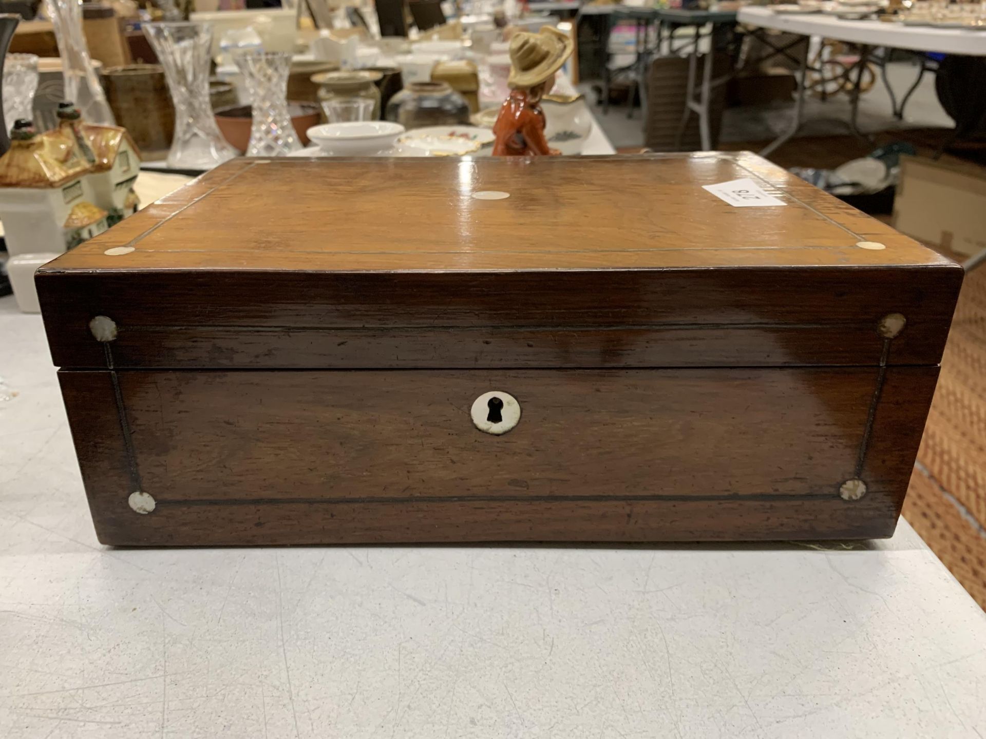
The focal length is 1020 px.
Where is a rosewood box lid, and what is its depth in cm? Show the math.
Location: (493, 270)
Endpoints: (37, 277), (955, 270)
Size in the image = √((955 − 37)² + (277 − 270)²) = 918 px
Actual size ≈ 30.1 cm
Depth = focal length × actual size / size in the image = 1020 × 30.1 / 918 = 33.4 cm
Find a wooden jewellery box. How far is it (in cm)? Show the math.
Location: (493, 339)
Endpoints: (51, 353), (942, 346)
Size in the image = √((942 − 51)² + (353 − 346)²) = 891 px
Actual size ≈ 29.9 cm
Depth = focal length × actual size / size in the image = 1020 × 29.9 / 891 = 34.2 cm
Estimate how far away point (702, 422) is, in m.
0.345
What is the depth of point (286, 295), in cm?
32.9
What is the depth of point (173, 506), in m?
0.352
